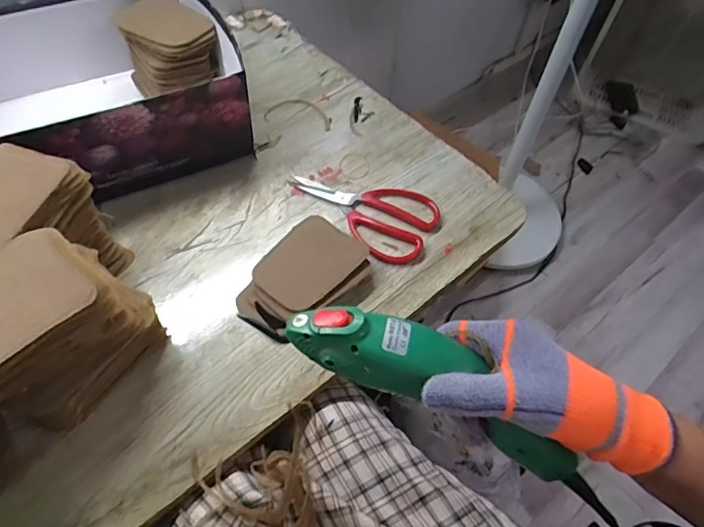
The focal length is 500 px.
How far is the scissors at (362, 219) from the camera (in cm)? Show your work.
Edge pixels: (294, 187), (438, 206)
True span across the view ≈ 17.5 cm
Apparent span = √((438 − 294)² + (206 − 187)²) = 145 px
Distance = focal length × true span ÷ apparent span = 500 × 17.5 ÷ 145 = 60.3 cm
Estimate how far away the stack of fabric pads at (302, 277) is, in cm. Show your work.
Edge pixels: (255, 322), (345, 233)
True span across the view ≈ 13.5 cm
Apparent span = √((345 − 255)² + (322 − 233)²) = 127 px
Distance = focal length × true span ÷ apparent span = 500 × 13.5 ÷ 127 = 53.1 cm
